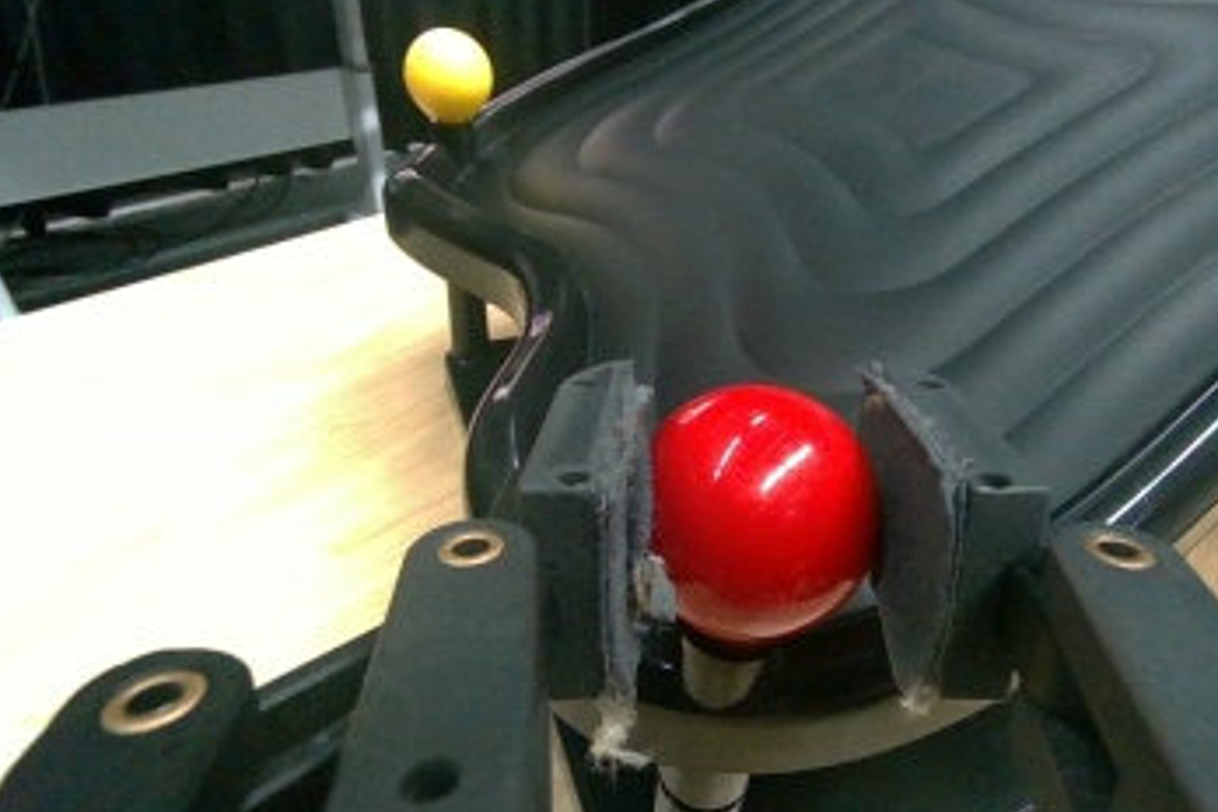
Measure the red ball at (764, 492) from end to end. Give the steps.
True size ≈ 3.2 cm
Edge pixels: (764, 386), (764, 638)
Size in pixels = 638 − 386 = 252 px
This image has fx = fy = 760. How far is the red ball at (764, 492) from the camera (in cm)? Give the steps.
Depth = focal length × true size / size in pixels = 760 × 3.2 / 252 = 9.7 cm
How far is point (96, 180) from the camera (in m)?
1.40
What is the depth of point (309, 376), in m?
0.35
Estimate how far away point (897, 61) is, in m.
0.27
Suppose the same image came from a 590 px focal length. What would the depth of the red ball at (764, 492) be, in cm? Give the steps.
Depth = focal length × true size / size in pixels = 590 × 3.2 / 252 = 7.5 cm
